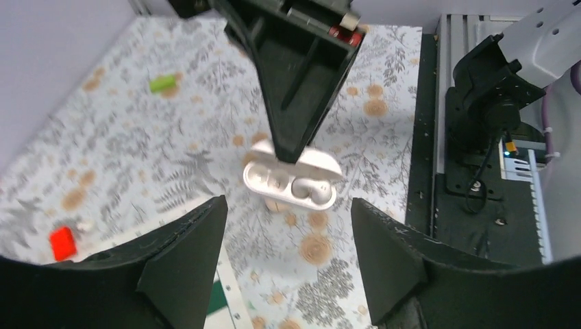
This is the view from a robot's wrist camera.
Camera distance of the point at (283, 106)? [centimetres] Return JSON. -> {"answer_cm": 18.7}
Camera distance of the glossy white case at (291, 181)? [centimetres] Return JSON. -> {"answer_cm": 20.4}
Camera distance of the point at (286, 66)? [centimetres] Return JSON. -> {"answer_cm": 18.9}
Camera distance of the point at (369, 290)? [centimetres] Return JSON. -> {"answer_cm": 11.4}
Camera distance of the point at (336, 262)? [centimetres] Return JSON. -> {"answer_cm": 38.0}
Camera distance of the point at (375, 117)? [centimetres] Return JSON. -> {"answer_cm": 49.2}
